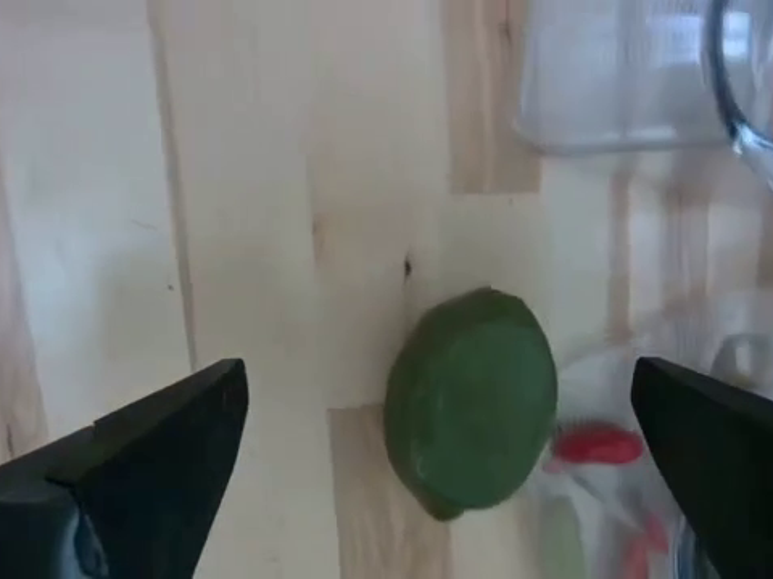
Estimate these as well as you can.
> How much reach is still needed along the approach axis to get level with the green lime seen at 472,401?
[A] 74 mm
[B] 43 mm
[B]
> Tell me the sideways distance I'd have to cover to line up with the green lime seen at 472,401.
right 14 mm
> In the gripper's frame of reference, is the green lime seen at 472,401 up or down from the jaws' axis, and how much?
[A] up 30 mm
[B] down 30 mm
[B]
